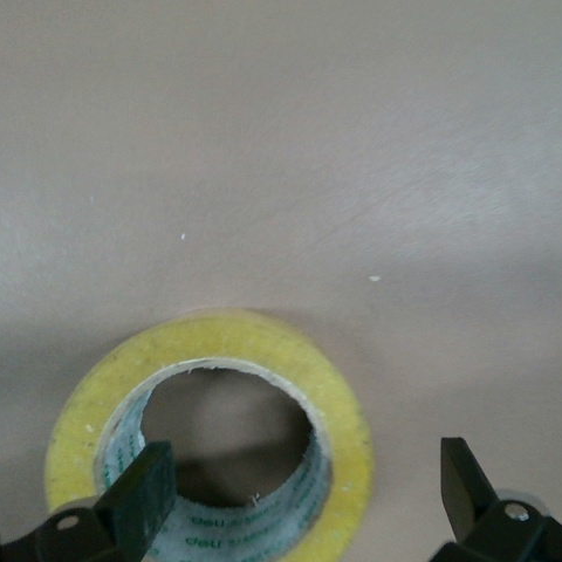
- With depth held fixed, what translation aligns the gripper with the tape at (x=307, y=521)? (in inches)
- Left: 0.0in and down: 1.2in.
- Distance of the tape at (x=307, y=521) from the lens? (in inches)
- Approximately 6.6in.
